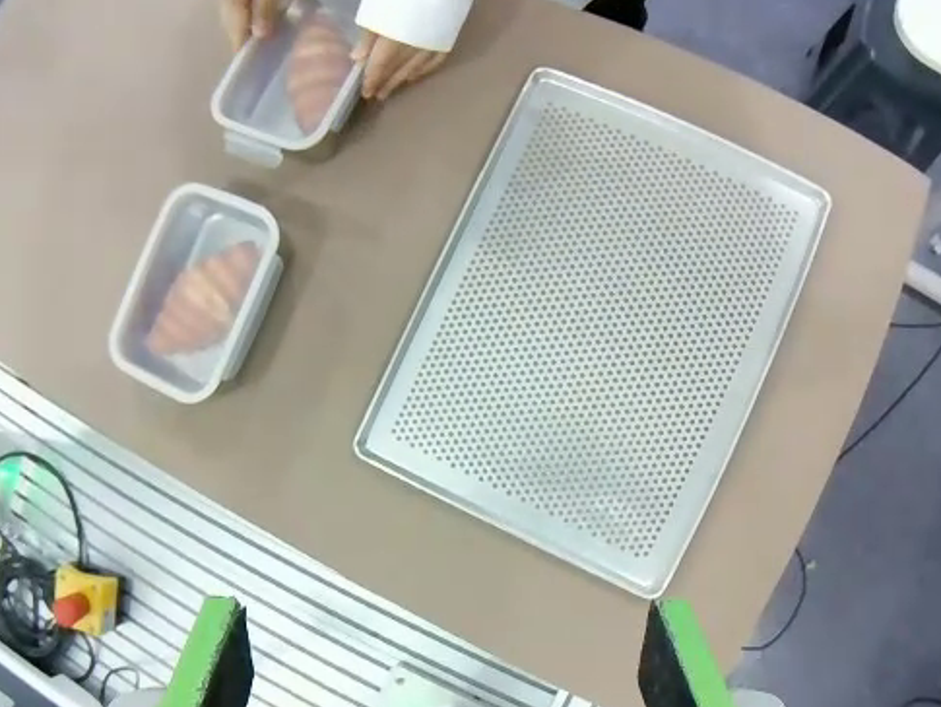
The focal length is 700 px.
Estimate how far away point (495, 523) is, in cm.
61.2
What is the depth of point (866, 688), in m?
1.349
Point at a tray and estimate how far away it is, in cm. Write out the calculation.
Position in the image: (600, 321)
Edge pixels: (441, 253), (753, 401)
Size in pixels = sqrt((753 - 441)^2 + (401 - 253)^2) = 345 px
Physical size: about 31.0 cm
Depth = focal length * physical size / size in pixels = 700 * 31.0 / 345 = 62.9 cm
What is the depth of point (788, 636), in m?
1.389
